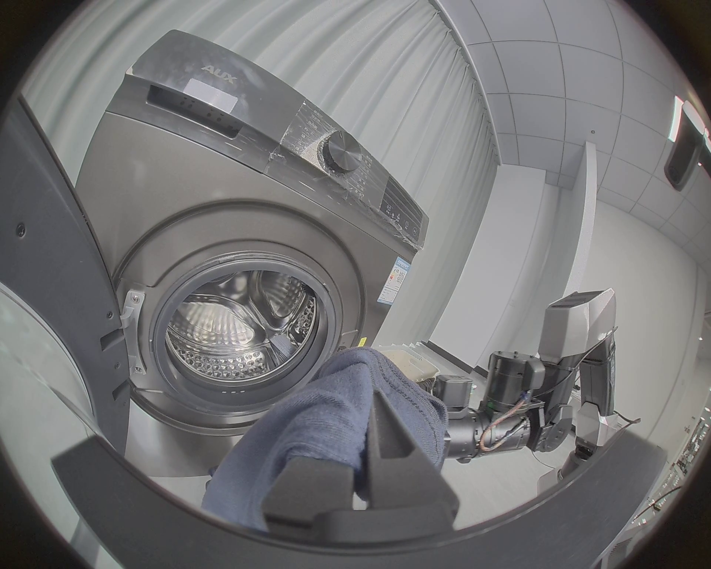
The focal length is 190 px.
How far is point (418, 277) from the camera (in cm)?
162.4
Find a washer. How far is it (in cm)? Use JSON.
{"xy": [257, 242], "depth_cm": 23.8}
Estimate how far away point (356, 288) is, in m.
0.380
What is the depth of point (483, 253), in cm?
217.2
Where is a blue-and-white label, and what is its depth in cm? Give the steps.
Pixel: (401, 267)
Opposite edges: (384, 303), (404, 260)
Span in the image = sqrt((404 - 384)^2 + (303 - 260)^2) = 47 px
Physical span: about 11.4 cm
Depth = focal length * physical span / span in the image = 190 * 11.4 / 47 = 46.1 cm
